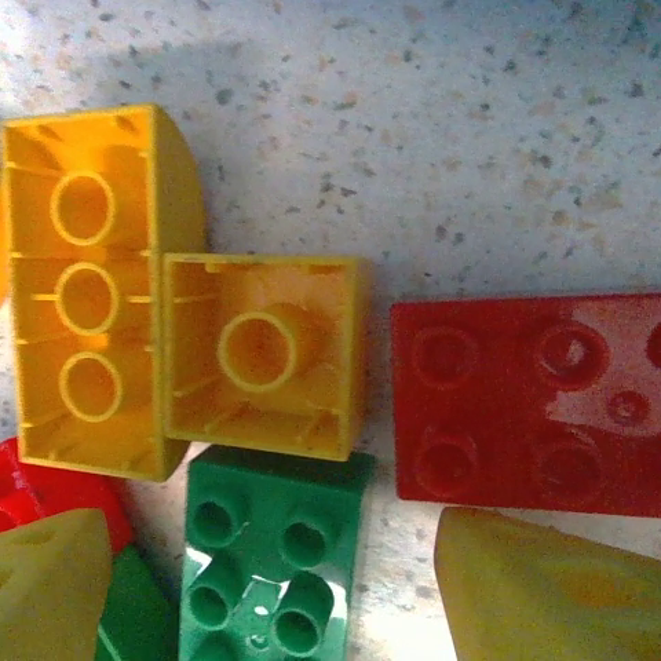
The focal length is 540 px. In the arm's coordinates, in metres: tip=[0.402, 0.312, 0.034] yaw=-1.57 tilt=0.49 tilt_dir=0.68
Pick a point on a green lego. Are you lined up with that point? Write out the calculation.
Green lego: pixel (271, 519)
Where the gripper would land: (271, 536)
Error right in the picture ≈ 0.000 m
Error up in the picture ≈ 0.003 m
Picture right, in the arm's axes = (cos(yaw), sin(yaw)) = (cos(-1.57), sin(-1.57)) = (0.001, -1.000)
Picture up, in the arm's axes = (-sin(yaw), cos(yaw)) = (1.000, 0.001)
Move = error right · picture right + error up · picture up = 0.000 · (0.001, -1.000) + 0.003 · (1.000, 0.001) = (0.003, 0.000) m
New position = tip + move = (0.402, 0.312) + (0.003, 0.000) = (0.405, 0.312) m
Length of the move = √(0.003² + 0.000²) = 0.003 m
Lined up (within 0.02 m)? 0.003 < 0.02, so yes
